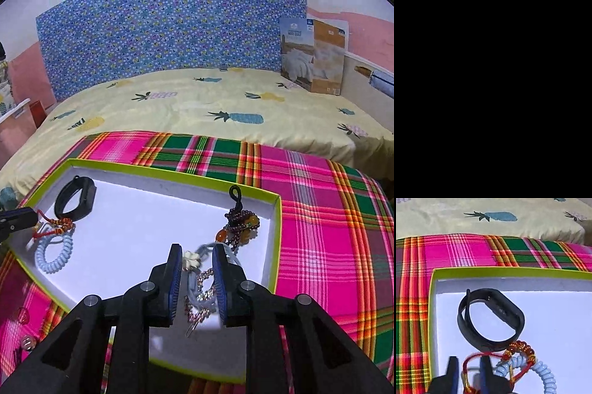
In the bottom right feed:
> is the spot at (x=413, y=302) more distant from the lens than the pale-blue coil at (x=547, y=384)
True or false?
True.
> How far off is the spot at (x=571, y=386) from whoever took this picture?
Roughly 14.8 cm.
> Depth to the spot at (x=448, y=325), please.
Roughly 16.9 cm.
